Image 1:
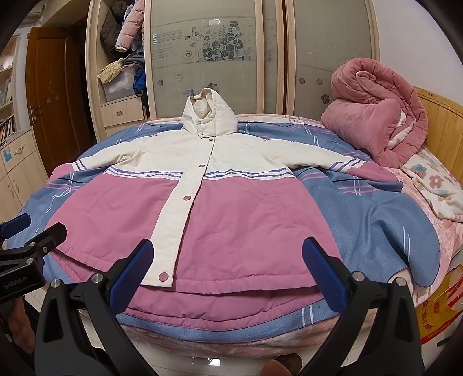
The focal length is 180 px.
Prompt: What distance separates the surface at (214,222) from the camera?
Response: 28.1 centimeters, roughly.

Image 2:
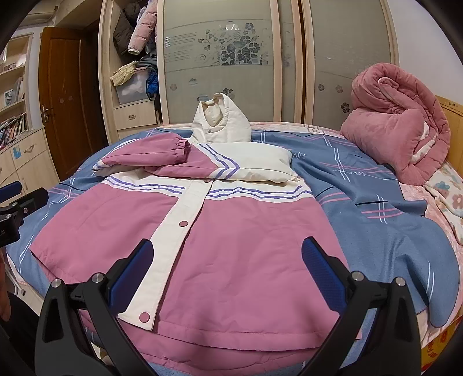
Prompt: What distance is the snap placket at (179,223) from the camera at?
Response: Roughly 28.4 centimeters.

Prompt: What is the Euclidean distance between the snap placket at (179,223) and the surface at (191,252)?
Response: About 7.0 centimeters, straight-line.

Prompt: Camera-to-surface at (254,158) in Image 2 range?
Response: 43.9 centimeters.

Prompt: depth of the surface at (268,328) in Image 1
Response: Roughly 17.3 centimeters from the viewpoint.

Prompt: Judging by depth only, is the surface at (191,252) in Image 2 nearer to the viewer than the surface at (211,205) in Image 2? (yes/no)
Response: yes

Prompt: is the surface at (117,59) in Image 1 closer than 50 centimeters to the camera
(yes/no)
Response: no

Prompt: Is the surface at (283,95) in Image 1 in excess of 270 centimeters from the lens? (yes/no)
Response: no

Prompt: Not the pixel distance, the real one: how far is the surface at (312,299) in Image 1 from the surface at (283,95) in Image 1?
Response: Roughly 124.7 centimeters in a straight line.

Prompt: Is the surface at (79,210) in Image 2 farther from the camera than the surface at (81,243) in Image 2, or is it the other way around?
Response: The surface at (79,210) in Image 2 sits farther back.

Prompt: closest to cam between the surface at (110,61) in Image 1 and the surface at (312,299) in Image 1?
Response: The surface at (312,299) in Image 1 is nearer.

